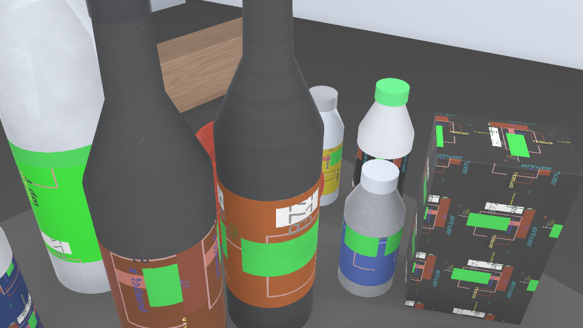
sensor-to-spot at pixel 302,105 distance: 34 centimeters
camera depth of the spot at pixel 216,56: 237 centimeters
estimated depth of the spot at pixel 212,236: 34 centimeters
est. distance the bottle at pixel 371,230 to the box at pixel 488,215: 9 centimeters
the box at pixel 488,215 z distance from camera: 40 centimeters
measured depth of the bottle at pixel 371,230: 43 centimeters
